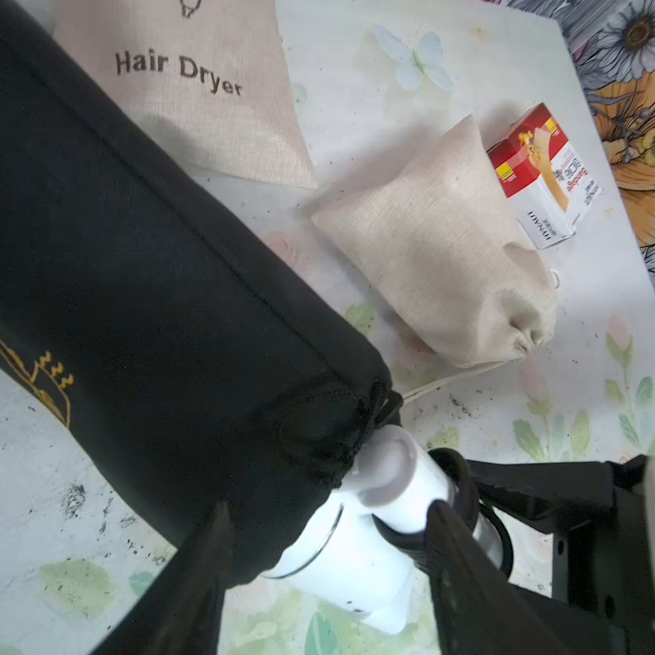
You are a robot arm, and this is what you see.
fingertips to the black pouch near (76, 226), full move in tool frame pls
(in inches) Answer in JSON. Positive means right and up and forward.
Answer:
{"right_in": -3.7, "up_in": 2.2, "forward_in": 2.8}
